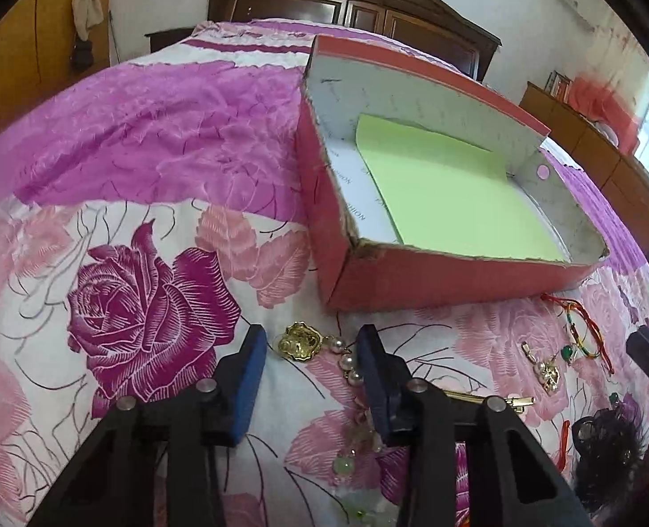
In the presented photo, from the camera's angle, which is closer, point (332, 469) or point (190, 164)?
point (332, 469)

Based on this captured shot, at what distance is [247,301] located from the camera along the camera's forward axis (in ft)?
0.358

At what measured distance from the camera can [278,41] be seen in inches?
29.25

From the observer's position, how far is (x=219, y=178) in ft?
0.508

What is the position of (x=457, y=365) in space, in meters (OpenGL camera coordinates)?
(0.064, -0.048, -0.113)

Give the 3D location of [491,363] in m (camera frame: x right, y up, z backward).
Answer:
(0.089, -0.052, -0.117)

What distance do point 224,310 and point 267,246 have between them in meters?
0.039

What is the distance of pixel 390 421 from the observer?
0.202ft

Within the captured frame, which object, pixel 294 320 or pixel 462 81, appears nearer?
pixel 294 320

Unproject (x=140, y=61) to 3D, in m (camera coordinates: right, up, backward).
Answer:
(-0.373, 0.426, -0.350)

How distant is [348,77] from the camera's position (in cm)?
17.5

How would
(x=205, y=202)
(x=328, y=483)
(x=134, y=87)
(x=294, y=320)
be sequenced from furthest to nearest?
(x=134, y=87) → (x=205, y=202) → (x=294, y=320) → (x=328, y=483)

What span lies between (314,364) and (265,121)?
19.9cm

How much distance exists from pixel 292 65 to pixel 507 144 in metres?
0.395

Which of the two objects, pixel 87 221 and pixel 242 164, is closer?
pixel 87 221

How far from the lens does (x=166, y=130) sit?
0.175 m

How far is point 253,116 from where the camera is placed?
211 mm

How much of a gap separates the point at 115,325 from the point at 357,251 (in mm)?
100

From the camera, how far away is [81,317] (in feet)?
0.269

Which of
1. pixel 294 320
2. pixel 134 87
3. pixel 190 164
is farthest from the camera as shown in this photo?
pixel 134 87

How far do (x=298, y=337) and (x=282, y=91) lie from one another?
26.4 centimetres

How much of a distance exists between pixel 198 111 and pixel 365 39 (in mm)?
1278

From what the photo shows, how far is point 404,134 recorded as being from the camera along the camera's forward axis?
21.8 cm
